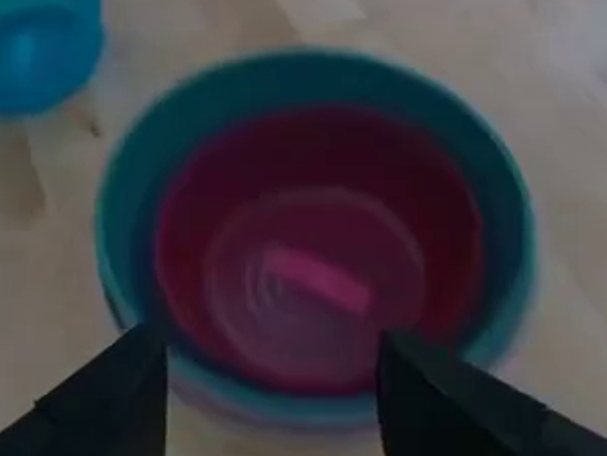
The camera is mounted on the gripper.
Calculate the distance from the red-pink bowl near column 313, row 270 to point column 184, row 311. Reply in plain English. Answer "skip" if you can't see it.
The actual distance between the red-pink bowl near column 313, row 270 and point column 184, row 311 is close to 0.060 meters.
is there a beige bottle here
No.
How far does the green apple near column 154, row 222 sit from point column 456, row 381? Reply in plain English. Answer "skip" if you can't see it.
skip
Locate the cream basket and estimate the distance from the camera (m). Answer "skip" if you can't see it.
skip
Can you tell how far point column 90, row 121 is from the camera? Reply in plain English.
Relative to the camera, point column 90, row 121 sits at a depth of 0.374 meters.
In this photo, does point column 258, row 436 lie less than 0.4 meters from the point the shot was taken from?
Yes.
